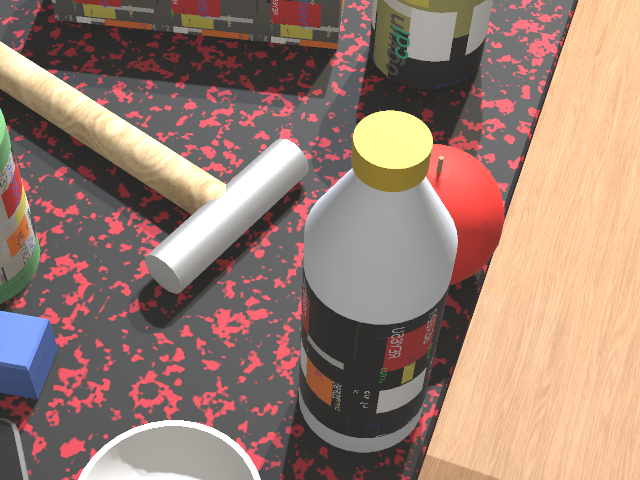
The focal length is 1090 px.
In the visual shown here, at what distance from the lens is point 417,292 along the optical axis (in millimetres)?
436

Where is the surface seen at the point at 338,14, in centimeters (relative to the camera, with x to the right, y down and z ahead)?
(1.2, -14.4, 69.4)

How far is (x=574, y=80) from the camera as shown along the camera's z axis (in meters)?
1.604

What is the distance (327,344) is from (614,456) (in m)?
0.846

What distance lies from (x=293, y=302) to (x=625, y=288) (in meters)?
0.877

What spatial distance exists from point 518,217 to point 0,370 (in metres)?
1.003

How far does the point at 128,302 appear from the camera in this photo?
58.9 cm

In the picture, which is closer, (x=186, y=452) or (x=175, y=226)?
(x=186, y=452)

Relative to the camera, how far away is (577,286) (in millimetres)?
1372

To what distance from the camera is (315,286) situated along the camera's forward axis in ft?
1.485

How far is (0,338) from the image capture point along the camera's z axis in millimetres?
536

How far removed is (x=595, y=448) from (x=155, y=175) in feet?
2.576

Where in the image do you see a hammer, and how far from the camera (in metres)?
(162, 171), 0.617 metres

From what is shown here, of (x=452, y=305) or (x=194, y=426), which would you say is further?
(x=452, y=305)

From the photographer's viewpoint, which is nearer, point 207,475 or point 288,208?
point 207,475

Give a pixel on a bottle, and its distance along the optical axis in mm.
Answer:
[374,289], 432 mm

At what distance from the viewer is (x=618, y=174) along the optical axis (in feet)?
4.895

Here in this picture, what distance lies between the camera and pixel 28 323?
1.779ft

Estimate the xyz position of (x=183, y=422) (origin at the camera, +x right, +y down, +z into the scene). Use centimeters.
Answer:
(-6.5, 8.7, 52.1)
